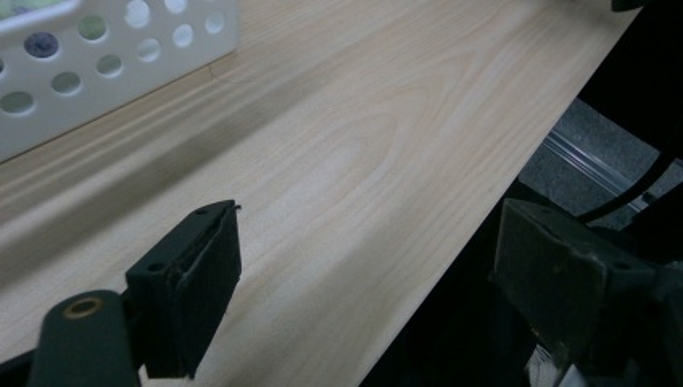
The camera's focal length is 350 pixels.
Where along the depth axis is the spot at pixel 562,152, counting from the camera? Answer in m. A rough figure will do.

1.09 metres

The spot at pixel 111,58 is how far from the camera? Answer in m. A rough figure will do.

0.12 metres

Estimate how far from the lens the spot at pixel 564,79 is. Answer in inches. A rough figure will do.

8 inches

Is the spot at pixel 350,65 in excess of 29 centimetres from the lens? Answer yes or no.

No

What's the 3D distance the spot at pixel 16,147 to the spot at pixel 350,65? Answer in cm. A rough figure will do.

14 centimetres

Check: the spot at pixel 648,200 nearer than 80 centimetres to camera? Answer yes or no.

No

